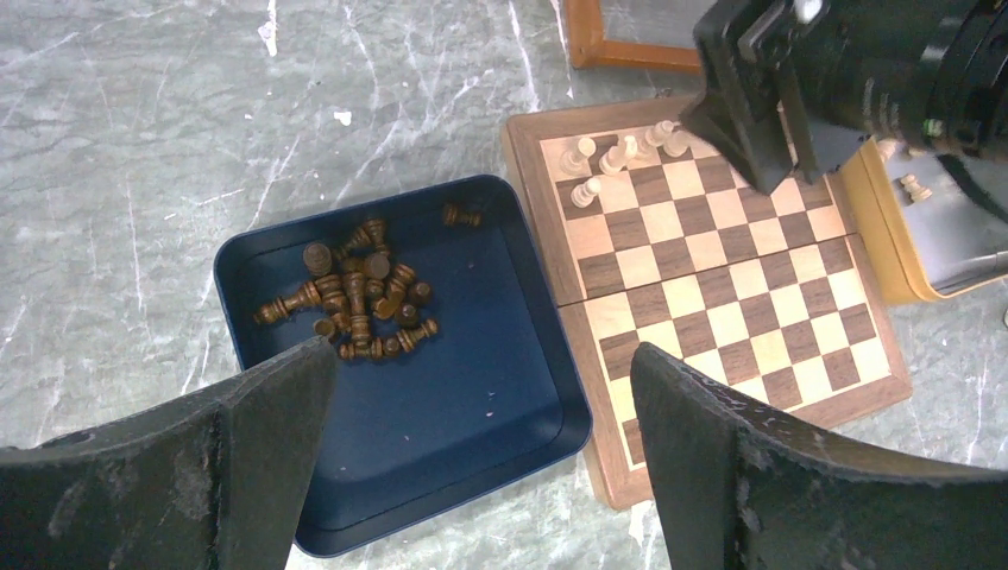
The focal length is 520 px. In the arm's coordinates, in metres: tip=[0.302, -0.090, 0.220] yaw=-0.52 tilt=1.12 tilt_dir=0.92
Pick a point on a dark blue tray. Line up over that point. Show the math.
Dark blue tray: pixel (457, 416)
Spot straight below the gripper: (415, 377)
Offset right in the image ≈ 0.030 m
Offset up in the image ≈ -0.026 m
Image right, in the arm's axes = (cos(yaw), sin(yaw)) = (cos(-0.52), sin(-0.52)) = (0.868, -0.497)
Image up, in the arm's axes = (-sin(yaw), cos(yaw)) = (0.497, 0.868)
Move = offset right * image right + offset up * image up = 0.030 * (0.868, -0.497) + (-0.026) * (0.497, 0.868) = (0.013, -0.037) m
Target = tip + move = (0.302, -0.090) + (0.013, -0.037) = (0.315, -0.127) m
Distance to move = sqrt(0.013^2 + (-0.037)^2) = 0.039 m
Lined up to begin with (within 0.02 m)? 0.039 >= 0.02, so no
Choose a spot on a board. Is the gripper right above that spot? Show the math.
Board: pixel (705, 267)
Spot straight below the gripper: (415, 377)
Offset right in the image ≈ 0.213 m
Offset up in the image ≈ 0.086 m
Image right, in the arm's axes = (cos(yaw), sin(yaw)) = (cos(-0.52), sin(-0.52)) = (0.868, -0.497)
Image up, in the arm's axes = (-sin(yaw), cos(yaw)) = (0.497, 0.868)
Move = offset right * image right + offset up * image up = 0.213 * (0.868, -0.497) + 0.086 * (0.497, 0.868) = (0.228, -0.031) m
Target = tip + move = (0.302, -0.090) + (0.228, -0.031) = (0.530, -0.121) m
Distance to move = sqrt(0.228^2 + (-0.031)^2) = 0.230 m
Lined up (within 0.02 m)? 0.230 >= 0.02, so no
